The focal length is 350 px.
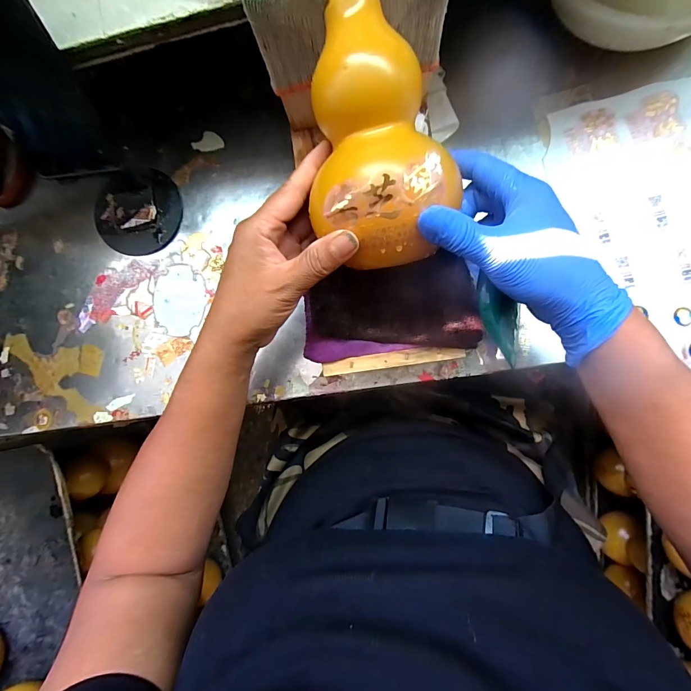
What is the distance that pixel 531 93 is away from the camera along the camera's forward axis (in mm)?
344

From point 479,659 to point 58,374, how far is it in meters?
0.429

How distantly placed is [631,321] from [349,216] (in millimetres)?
182

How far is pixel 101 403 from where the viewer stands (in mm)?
361

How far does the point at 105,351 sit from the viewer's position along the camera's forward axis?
363 mm

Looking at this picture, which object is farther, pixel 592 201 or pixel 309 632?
pixel 592 201

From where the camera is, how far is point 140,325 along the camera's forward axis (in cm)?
36.3

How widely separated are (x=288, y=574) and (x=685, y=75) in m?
0.522

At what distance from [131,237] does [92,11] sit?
0.176 metres

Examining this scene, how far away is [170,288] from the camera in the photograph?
364 millimetres

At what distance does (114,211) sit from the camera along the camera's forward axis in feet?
1.194

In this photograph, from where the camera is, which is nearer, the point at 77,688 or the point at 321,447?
the point at 77,688

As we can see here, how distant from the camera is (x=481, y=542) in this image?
20.9cm

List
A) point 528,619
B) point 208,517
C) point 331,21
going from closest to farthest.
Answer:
point 528,619, point 331,21, point 208,517

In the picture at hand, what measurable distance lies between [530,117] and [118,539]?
1.683 feet

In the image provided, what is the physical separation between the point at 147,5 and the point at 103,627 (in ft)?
1.331

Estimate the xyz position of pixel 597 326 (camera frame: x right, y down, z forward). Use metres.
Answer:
(0.152, -0.011, 0.213)

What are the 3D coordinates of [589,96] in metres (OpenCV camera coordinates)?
(0.230, -0.235, 0.334)

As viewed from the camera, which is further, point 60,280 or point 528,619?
point 60,280

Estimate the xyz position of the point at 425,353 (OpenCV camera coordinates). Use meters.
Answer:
(0.067, 0.006, 0.297)

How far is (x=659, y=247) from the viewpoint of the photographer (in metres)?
0.318

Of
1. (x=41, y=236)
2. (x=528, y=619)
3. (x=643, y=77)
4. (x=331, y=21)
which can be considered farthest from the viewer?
(x=41, y=236)

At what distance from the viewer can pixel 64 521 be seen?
484mm
